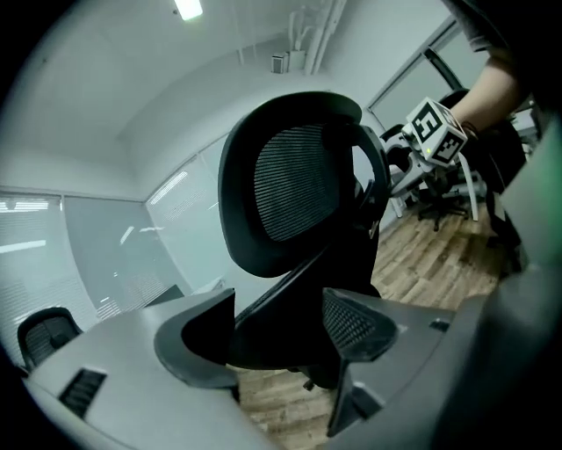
Prompt: What depth does the camera see pixel (168, 296) at?
Response: 120 cm

Prompt: Give me the depth of pixel (397, 278).
Response: 93 cm

Prompt: I need to know: is pixel (202, 281) over 80 cm from the camera? Yes or no?
Response: Yes

Prompt: Tell me if pixel (208, 254) is beyond 70 cm from the camera. Yes or no?
Response: Yes

Prompt: How far are pixel (225, 126) and pixel (208, 254) from each other?
Response: 183 cm

Prompt: Pixel (219, 134) is how far from the camera?
Response: 157 cm

Prompt: What's the as-the-crow-flies distance from pixel (202, 281) to pixel (397, 278)?
Response: 233 cm

Prompt: How far away does pixel (225, 126) sit from the point where this was shot?
Response: 156 cm

